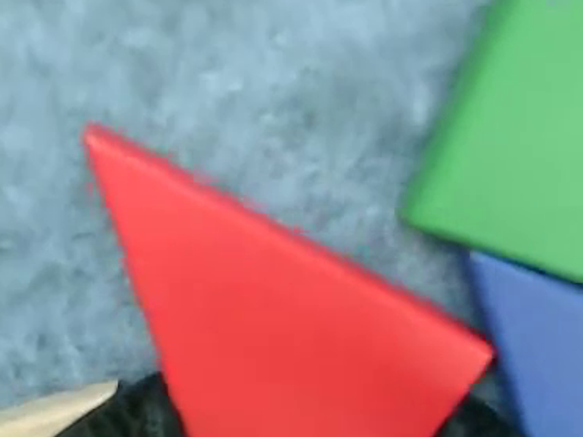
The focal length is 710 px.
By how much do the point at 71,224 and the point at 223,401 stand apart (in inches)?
1.37

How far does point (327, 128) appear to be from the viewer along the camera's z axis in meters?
0.101

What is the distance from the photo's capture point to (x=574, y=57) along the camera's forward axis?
0.089 m

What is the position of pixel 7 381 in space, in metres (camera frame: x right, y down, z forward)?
(-0.046, 0.026, 0.111)

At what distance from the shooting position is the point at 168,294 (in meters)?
0.100

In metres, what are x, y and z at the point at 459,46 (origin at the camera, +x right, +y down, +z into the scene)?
(0.022, -0.023, 0.098)

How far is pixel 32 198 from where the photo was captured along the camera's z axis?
10.2 cm

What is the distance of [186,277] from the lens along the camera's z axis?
3.89 inches

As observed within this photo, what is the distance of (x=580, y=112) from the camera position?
0.091 m

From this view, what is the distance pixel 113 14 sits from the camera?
0.313 feet

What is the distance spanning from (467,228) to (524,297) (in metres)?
0.013

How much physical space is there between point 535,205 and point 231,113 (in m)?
0.042

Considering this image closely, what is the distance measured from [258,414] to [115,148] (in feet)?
0.141

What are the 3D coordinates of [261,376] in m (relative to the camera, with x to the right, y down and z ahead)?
(-0.004, 0.023, 0.100)

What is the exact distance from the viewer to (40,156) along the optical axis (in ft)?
0.330

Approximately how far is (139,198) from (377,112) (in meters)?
0.035

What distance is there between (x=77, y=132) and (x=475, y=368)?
0.214 ft

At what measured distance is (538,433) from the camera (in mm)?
106
